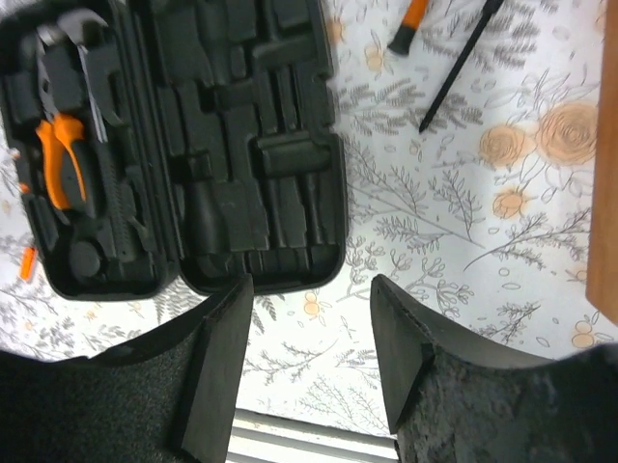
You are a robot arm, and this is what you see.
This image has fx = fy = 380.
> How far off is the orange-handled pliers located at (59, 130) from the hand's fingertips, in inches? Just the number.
11.8
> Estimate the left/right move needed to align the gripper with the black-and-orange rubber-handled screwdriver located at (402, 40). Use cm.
right by 5.9
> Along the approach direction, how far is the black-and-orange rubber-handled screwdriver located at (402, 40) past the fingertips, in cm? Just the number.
17.5
